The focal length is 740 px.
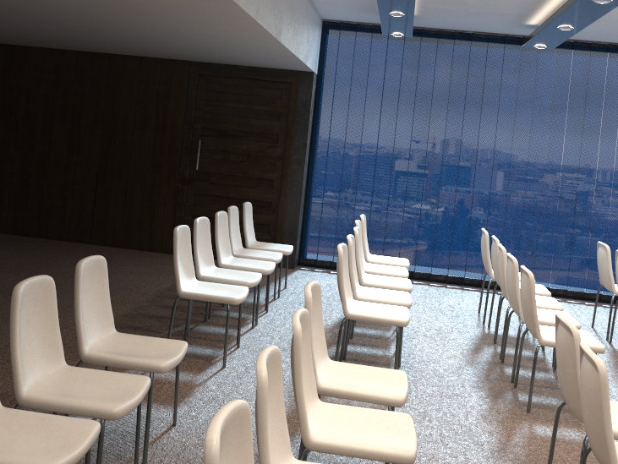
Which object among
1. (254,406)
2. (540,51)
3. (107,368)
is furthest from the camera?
(540,51)

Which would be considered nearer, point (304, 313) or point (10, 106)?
point (304, 313)

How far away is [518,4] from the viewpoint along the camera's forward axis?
708 centimetres

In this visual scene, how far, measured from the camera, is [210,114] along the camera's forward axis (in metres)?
9.28

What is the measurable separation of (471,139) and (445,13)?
1811 mm

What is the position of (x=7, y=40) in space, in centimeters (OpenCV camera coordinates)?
(-376, -237, 900)

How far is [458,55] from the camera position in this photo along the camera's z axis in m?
8.98

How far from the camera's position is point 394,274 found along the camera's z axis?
691 cm

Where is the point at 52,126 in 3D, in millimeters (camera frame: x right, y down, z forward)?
(-3309, -1363, 9489)

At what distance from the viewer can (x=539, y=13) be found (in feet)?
24.4

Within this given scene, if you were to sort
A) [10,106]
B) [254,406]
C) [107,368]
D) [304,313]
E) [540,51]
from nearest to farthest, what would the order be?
[304,313]
[107,368]
[254,406]
[540,51]
[10,106]

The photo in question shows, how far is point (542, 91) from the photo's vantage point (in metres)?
8.91

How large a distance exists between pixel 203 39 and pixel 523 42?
12.1 feet

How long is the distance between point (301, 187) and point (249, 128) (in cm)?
98

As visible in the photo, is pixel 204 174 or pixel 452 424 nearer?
pixel 452 424

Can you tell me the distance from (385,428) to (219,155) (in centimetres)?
653

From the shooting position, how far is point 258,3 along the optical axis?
5366 mm

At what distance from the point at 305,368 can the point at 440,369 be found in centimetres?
268

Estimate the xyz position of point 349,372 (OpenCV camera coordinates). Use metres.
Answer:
(0.21, 0.70, 3.89)

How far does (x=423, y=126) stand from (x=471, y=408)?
4868 mm

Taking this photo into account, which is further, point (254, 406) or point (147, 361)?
point (254, 406)

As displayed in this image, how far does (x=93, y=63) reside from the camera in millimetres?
9331

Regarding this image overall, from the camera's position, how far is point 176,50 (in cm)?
808
